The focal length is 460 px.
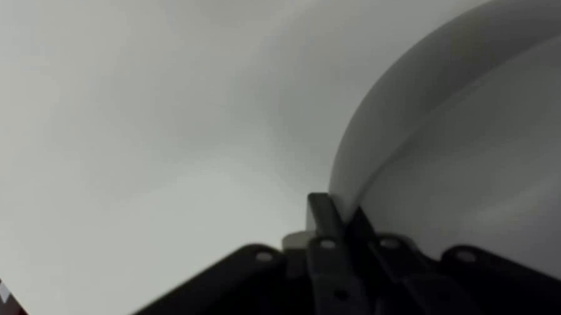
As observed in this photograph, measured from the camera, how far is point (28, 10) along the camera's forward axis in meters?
0.246

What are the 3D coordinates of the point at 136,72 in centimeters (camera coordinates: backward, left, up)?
(-26.9, 8.5, 5.0)

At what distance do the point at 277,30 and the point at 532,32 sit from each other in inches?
6.39

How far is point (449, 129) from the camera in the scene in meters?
0.193

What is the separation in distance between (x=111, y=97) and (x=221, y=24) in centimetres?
8.5

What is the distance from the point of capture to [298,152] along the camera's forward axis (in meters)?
0.307

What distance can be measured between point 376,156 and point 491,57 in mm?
37

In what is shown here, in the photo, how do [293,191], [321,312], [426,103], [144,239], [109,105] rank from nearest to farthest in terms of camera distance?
1. [321,312]
2. [426,103]
3. [109,105]
4. [293,191]
5. [144,239]

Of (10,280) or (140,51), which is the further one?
(10,280)

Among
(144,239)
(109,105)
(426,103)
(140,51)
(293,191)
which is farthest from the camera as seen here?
(144,239)

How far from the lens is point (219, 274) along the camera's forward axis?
0.111m

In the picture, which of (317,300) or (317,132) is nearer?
(317,300)

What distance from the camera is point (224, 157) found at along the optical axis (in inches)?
12.13

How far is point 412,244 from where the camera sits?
13.0cm

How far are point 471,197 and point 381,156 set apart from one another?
0.338 ft

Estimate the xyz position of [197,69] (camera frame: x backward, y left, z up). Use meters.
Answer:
(-0.269, 0.049, 0.052)

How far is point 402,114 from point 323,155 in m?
0.185

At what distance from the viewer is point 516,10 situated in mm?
120

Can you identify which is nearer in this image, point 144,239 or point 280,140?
point 280,140

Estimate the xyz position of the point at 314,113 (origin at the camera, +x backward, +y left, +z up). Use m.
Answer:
(-0.288, -0.021, 0.027)

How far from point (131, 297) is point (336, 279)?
0.350 metres

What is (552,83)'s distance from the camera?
0.179 metres

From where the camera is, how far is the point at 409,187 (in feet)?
0.680
